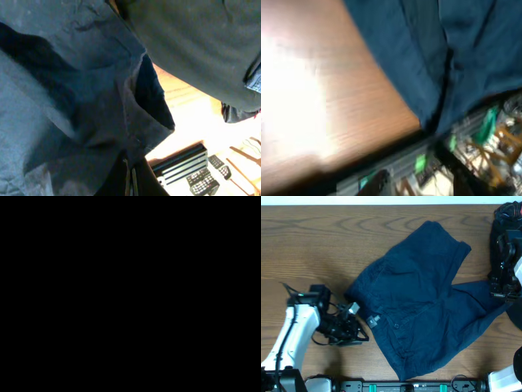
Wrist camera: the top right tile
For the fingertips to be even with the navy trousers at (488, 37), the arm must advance 8.2in.
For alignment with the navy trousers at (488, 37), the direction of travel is right.
